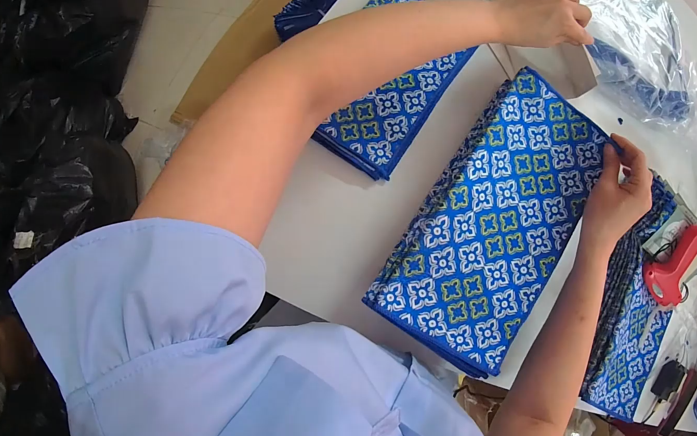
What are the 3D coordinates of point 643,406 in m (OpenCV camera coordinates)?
(0.540, 0.350, 0.321)

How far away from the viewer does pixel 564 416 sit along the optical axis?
0.228 meters

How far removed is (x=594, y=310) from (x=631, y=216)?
10.4cm

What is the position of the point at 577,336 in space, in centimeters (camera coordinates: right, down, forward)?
(22.1, 11.4, 23.8)

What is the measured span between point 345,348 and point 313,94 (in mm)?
180

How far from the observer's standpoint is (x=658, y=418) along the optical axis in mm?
304

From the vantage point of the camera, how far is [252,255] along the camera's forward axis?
6.21 inches

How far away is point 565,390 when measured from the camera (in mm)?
232

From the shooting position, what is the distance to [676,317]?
1.072 ft

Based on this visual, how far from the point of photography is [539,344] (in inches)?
10.86

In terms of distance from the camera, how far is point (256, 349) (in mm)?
154

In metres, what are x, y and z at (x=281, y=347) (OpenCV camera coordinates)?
(-0.040, 0.071, 0.166)

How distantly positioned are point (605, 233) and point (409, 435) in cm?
24.7

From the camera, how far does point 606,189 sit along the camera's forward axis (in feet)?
0.756

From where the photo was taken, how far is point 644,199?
204mm
